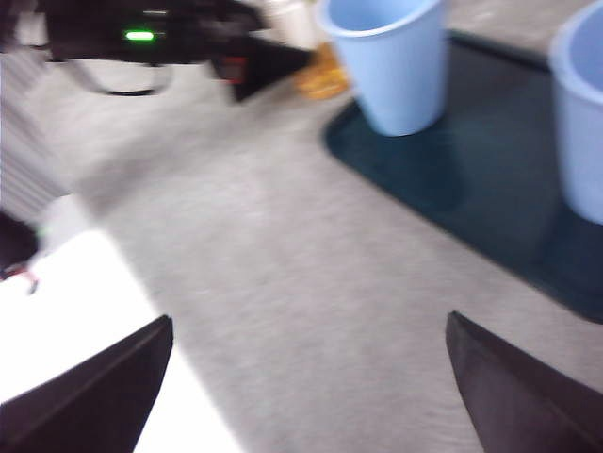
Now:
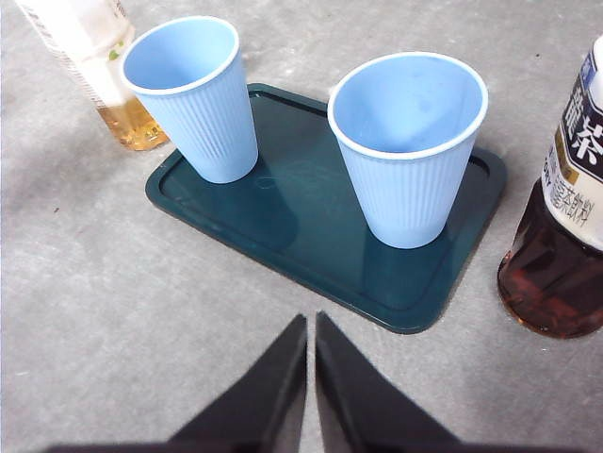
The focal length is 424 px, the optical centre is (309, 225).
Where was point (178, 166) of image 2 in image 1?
[352, 116]
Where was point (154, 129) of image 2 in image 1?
[337, 77]
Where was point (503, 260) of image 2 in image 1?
out of view
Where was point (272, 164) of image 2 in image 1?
[455, 119]
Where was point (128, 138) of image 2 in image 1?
[311, 86]
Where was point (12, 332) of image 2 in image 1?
[200, 254]
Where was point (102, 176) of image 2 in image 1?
[282, 124]
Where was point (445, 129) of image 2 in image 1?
out of view
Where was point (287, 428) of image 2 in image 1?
on the gripper
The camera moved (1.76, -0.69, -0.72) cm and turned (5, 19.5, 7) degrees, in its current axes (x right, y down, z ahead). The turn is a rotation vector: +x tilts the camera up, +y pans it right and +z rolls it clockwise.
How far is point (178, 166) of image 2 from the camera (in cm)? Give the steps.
Match in image 1: (352, 116)
Lens distortion: small
Without the rotation = (352, 116) rotated by (-5, -19.5, -7) degrees = (195, 157)
Disparity in x = 195 - 178 = 17 px
Pixels from centre = 195 - 309 = -114 px
Depth = (focal length × move right - pixels from centre × move ahead) / disparity = (424 × 1.76 - (-114) × (-0.72)) / 17 = (746.24 - 82.08) / 17 = 664.16 / 17 = 39.1 cm
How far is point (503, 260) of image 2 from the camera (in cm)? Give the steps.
Match in image 1: out of view, so can't triangulate
Depth ≈ 26.0 cm
